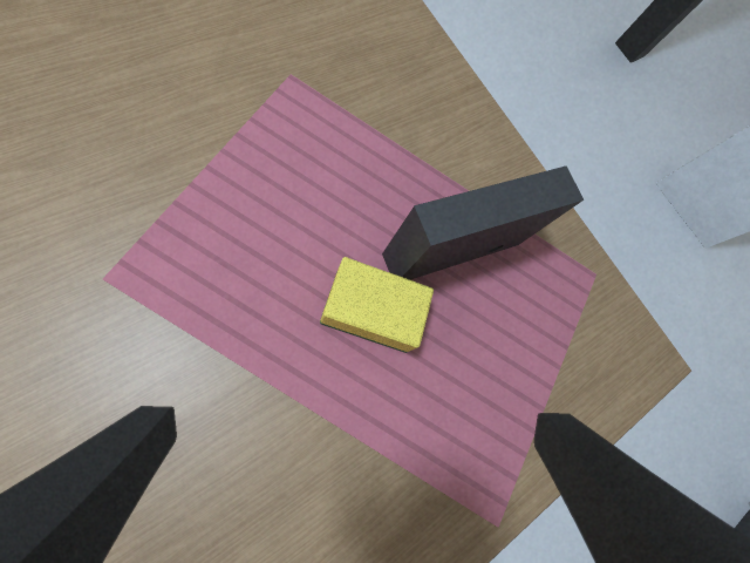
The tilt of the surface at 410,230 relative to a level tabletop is 90°.
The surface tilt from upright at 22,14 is 90°.
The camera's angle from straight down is 21°.
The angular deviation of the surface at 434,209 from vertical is 90°.
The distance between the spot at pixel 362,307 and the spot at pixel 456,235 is 4 in.
